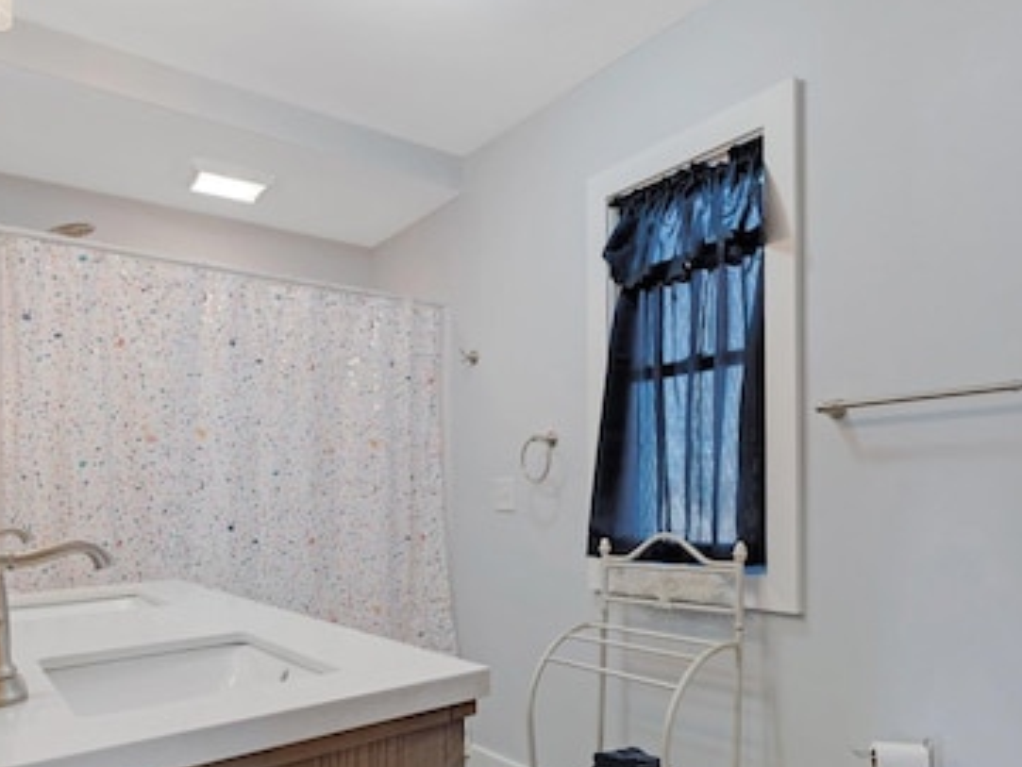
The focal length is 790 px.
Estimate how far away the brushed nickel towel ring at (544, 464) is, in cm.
273.0
